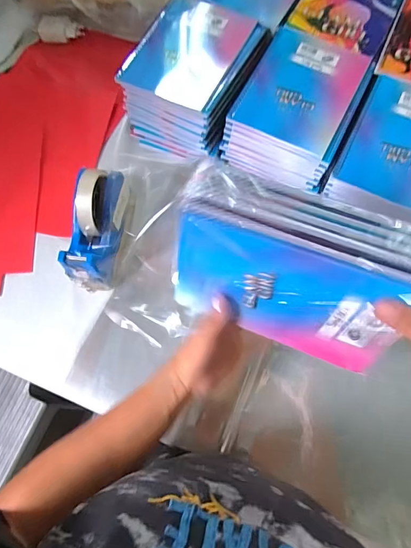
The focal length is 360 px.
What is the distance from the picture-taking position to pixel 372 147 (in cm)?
50.2

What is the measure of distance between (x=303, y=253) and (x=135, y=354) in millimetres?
318

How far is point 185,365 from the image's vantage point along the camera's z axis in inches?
14.48

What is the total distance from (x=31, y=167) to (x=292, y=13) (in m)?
0.486

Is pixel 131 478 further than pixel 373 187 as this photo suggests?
No

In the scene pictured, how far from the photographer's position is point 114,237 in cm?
51.4

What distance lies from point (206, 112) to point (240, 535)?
0.505 m

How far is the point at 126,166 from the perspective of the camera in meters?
0.577

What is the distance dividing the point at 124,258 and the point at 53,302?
122 mm

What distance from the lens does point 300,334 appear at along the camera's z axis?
0.347 meters

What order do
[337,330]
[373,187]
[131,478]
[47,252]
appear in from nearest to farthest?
[131,478] → [337,330] → [373,187] → [47,252]

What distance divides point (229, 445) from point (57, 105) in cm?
60.6

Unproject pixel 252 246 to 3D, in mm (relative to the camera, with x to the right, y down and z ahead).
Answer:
(35, -20, 273)

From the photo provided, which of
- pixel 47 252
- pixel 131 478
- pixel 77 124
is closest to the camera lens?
pixel 131 478

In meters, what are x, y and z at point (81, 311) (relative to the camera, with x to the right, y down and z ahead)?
(-0.179, 0.054, 0.511)

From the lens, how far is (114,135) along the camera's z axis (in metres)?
0.611

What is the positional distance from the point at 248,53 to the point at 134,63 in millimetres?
175

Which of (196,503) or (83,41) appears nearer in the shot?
(196,503)

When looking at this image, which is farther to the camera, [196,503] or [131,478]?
[131,478]

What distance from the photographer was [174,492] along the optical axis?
0.808 feet

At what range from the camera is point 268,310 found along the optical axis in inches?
13.22

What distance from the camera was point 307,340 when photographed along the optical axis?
13.72 inches

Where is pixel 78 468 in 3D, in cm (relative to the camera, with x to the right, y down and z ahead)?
(-11.4, 17.5, 31.7)
